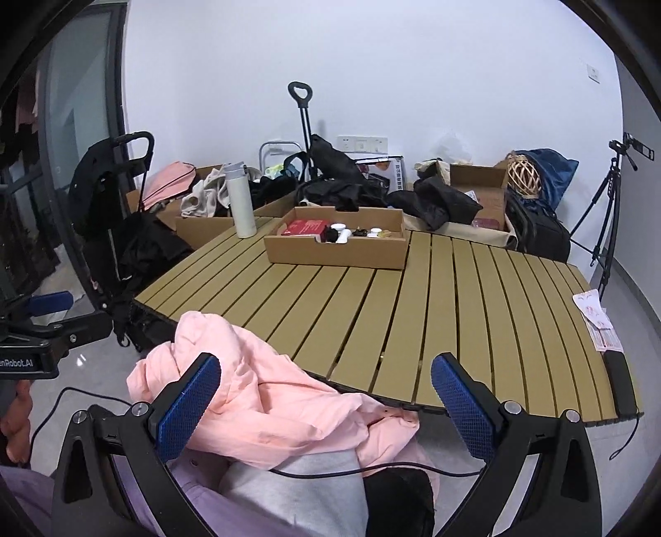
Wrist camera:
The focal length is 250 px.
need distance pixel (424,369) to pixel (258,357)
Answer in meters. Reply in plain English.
Somewhere around 0.23m.
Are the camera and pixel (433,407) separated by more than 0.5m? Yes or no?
no
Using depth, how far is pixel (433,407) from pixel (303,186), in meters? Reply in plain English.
About 0.87m apart.
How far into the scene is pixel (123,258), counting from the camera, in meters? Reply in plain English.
It's 0.79m away.
